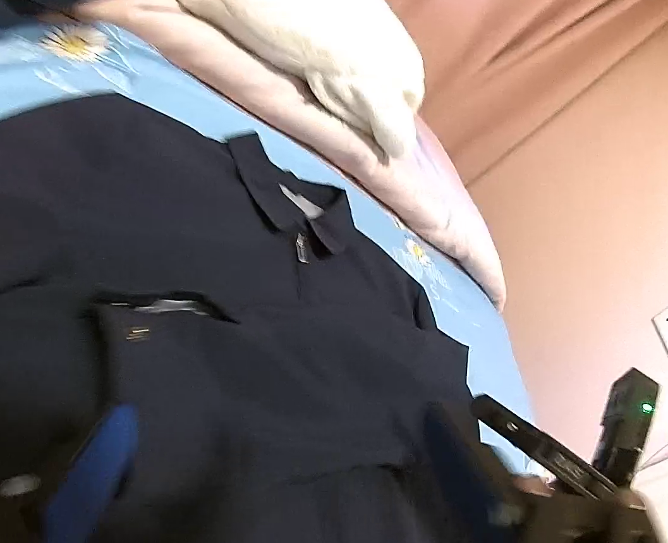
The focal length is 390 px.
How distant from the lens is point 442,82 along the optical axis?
50.44 inches

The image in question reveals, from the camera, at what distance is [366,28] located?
0.439 meters

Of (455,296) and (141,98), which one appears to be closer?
(141,98)

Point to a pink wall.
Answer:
(629, 202)

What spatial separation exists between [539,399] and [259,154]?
1.079 meters

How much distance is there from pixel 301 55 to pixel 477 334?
1.582 ft

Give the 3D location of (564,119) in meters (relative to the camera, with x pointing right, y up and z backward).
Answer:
(0.846, 0.558, -1.141)

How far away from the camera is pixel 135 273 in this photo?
19.5 cm

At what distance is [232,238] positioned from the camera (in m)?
0.269

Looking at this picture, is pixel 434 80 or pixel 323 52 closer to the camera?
pixel 323 52

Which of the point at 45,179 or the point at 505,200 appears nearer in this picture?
the point at 45,179

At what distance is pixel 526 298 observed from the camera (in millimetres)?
1159

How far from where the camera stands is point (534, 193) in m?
1.210

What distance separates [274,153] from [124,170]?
8.33 inches

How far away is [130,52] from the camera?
1.044ft

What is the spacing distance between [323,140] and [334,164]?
0.041m

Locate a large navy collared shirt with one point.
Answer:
(218, 366)

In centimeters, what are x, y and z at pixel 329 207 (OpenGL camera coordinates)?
(-0.4, 6.3, -37.6)

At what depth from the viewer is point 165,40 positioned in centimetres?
36.1
